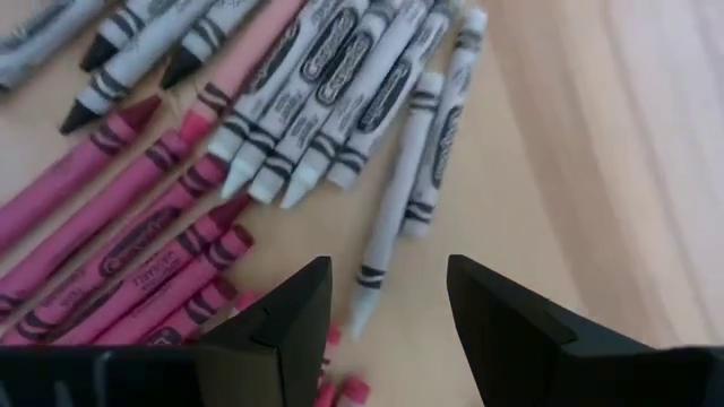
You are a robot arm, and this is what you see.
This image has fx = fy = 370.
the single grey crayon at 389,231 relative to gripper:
left by 0.0 centimetres, up by 0.3 centimetres, forward by 2.0 centimetres
